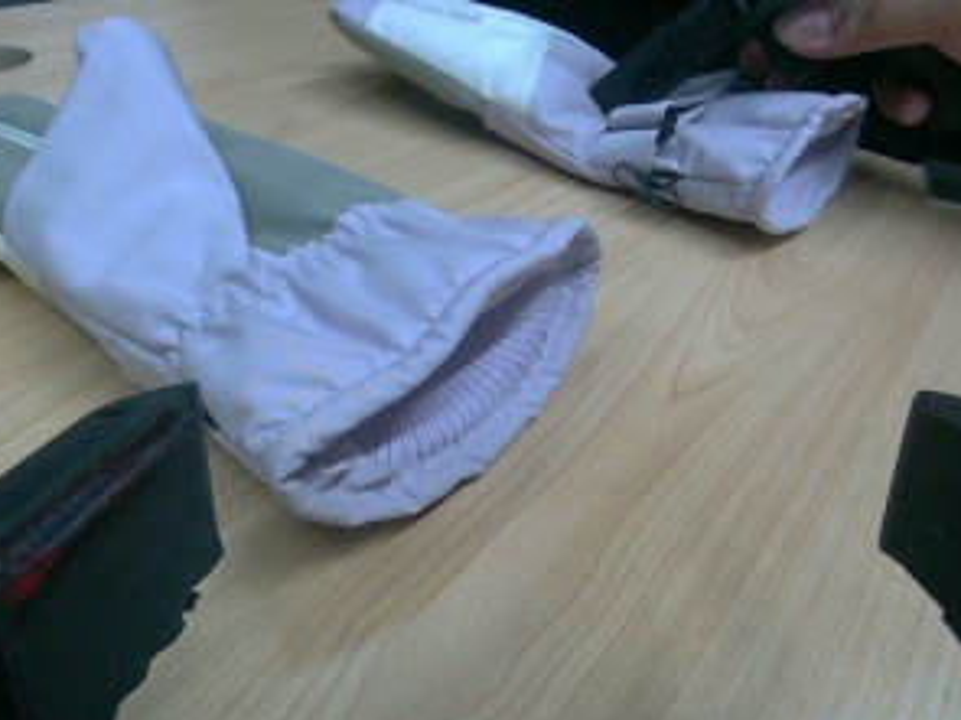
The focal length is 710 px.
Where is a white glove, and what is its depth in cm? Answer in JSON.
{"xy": [747, 158], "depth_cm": 25.5}
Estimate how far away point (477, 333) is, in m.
0.169
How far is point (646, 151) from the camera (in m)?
0.280
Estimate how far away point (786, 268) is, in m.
0.259
